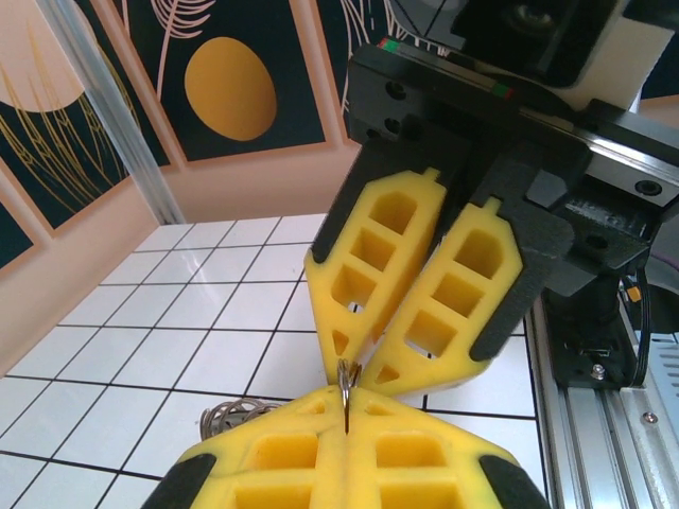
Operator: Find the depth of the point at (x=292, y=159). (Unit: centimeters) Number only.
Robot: 79.7
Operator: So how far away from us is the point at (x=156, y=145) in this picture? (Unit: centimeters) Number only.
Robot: 86.2
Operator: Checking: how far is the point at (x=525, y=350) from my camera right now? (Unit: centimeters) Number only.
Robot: 43.0
